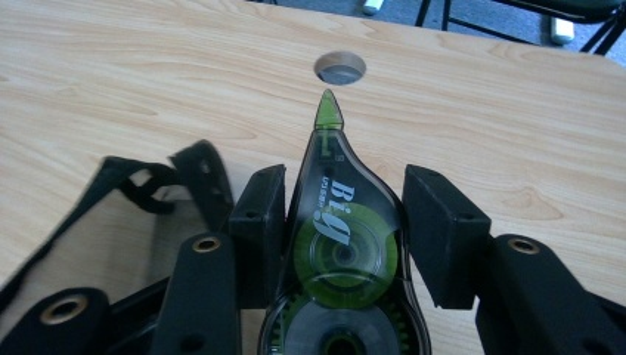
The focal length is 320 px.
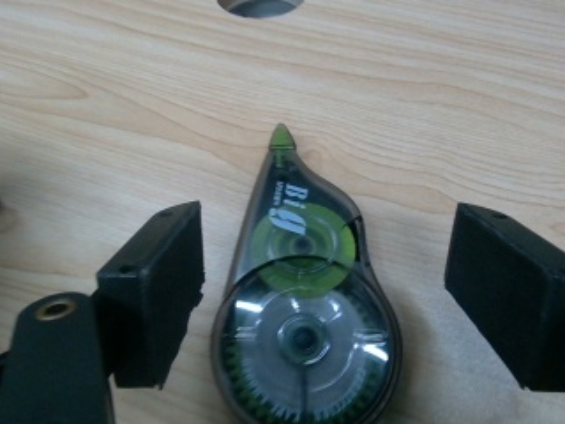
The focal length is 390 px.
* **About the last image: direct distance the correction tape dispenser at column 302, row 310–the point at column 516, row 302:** 4.9 centimeters
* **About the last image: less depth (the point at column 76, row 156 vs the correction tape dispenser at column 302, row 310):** the correction tape dispenser at column 302, row 310
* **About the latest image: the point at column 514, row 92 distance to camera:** 16.4 centimeters
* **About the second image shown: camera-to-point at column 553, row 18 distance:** 19.2 centimeters
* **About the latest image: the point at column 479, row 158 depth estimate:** 14.6 centimeters
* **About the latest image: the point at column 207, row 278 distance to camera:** 12.3 centimeters
